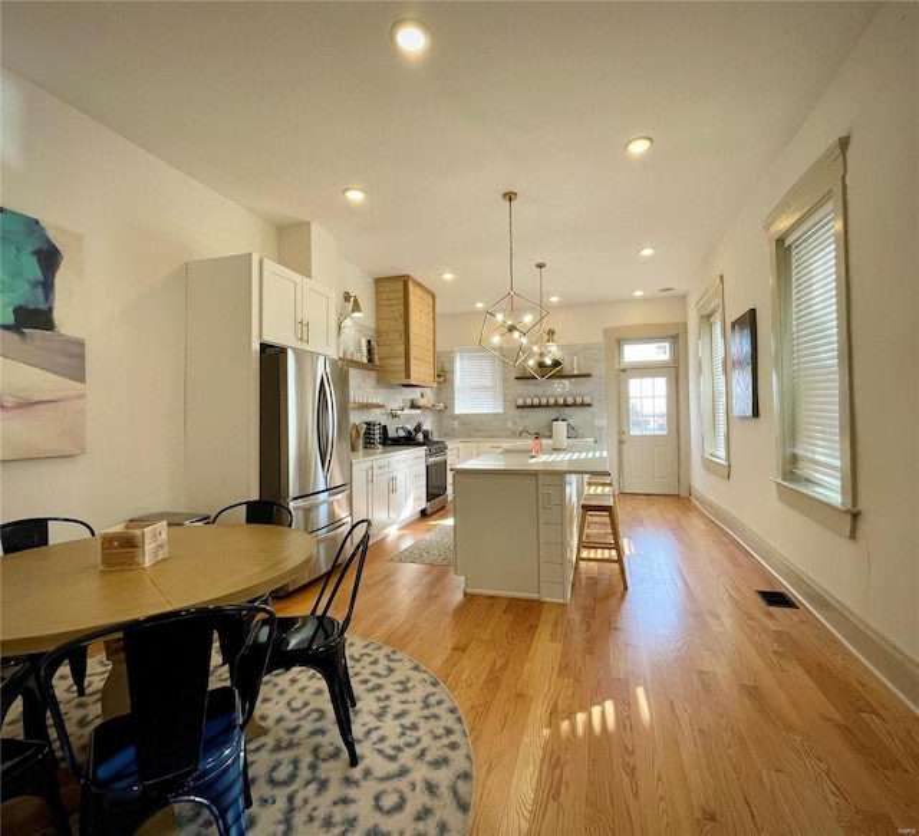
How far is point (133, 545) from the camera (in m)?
1.482
